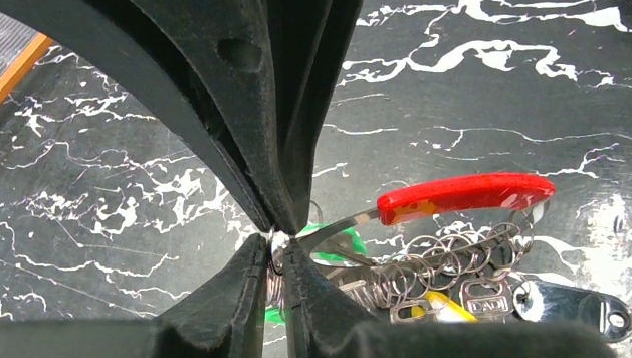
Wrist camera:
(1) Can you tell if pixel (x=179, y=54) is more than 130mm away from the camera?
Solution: no
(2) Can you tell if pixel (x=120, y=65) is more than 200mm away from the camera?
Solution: no
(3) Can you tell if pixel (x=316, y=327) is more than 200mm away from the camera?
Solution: no
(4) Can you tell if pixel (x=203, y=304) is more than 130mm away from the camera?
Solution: no
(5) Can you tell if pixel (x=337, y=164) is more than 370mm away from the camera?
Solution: no
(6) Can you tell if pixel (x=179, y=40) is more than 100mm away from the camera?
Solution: no
